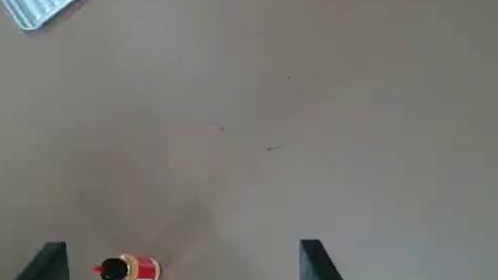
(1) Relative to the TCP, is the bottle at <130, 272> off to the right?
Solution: no
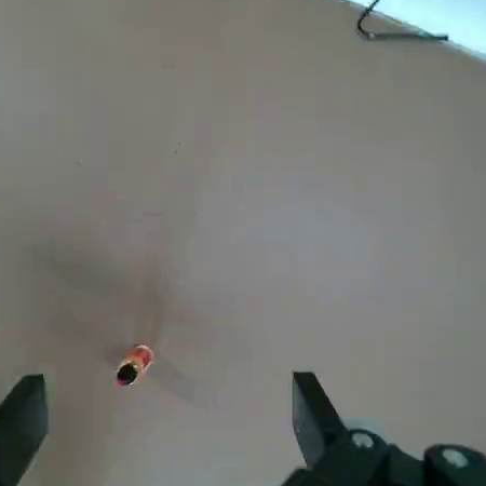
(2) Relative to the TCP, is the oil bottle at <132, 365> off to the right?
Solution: no
